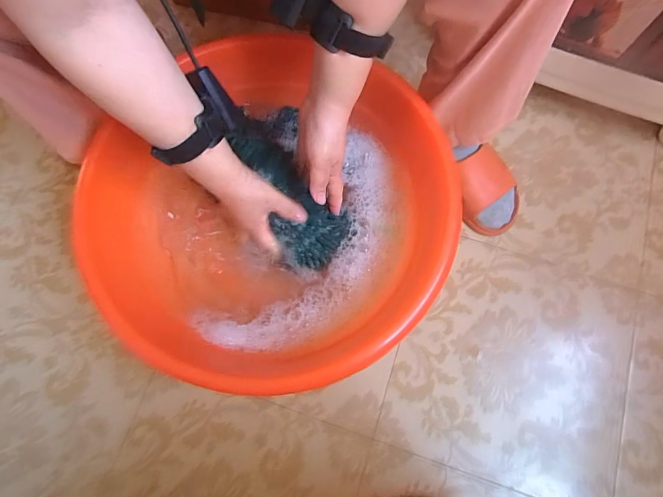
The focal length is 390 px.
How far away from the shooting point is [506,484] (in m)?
0.48

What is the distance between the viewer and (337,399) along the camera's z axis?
51.1cm

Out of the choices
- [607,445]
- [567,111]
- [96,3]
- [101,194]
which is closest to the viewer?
[96,3]

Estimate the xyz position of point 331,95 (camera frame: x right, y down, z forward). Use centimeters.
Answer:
(0.0, -15.4, 39.2)

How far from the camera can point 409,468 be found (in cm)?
48.9

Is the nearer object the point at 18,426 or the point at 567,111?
the point at 18,426

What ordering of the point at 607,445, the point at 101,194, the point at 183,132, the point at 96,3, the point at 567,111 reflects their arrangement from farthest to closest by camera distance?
the point at 567,111 → the point at 607,445 → the point at 101,194 → the point at 183,132 → the point at 96,3

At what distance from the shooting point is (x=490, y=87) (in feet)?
1.38

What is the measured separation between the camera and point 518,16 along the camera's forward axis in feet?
1.10

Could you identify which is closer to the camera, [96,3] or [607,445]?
[96,3]

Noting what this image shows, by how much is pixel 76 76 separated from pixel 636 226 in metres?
0.71

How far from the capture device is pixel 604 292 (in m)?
0.55

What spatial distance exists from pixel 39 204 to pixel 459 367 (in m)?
0.65

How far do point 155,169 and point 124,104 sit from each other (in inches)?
8.37

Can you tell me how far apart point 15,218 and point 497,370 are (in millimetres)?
712

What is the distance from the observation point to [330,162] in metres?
0.42

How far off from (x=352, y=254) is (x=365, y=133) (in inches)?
6.94

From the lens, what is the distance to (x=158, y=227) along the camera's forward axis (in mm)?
523

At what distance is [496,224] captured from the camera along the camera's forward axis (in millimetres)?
547

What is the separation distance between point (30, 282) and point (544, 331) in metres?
0.71

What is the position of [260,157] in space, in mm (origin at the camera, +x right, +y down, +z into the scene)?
(-87, -112, 480)

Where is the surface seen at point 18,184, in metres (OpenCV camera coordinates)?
(-0.469, -0.096, 0.583)

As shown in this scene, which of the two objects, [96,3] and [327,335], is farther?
[327,335]
